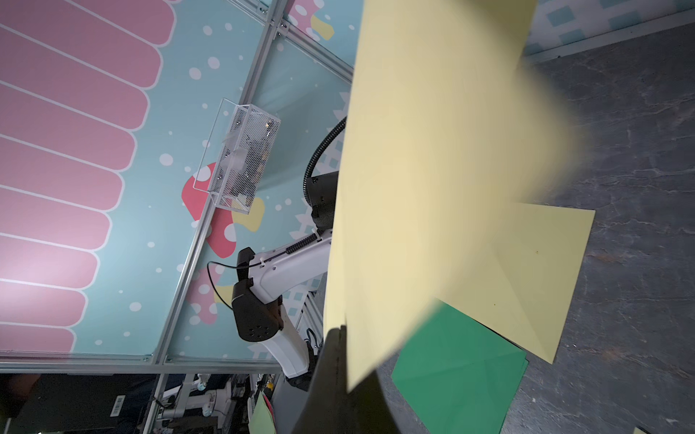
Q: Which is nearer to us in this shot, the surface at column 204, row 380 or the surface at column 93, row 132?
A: surface at column 93, row 132
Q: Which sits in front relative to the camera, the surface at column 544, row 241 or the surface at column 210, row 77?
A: surface at column 544, row 241
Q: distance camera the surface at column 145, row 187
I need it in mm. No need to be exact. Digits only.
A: 659
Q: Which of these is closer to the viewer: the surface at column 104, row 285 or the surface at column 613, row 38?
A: surface at column 613, row 38
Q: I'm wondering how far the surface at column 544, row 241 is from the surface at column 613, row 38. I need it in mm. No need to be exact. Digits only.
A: 297
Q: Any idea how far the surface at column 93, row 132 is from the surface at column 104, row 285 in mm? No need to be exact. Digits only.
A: 378
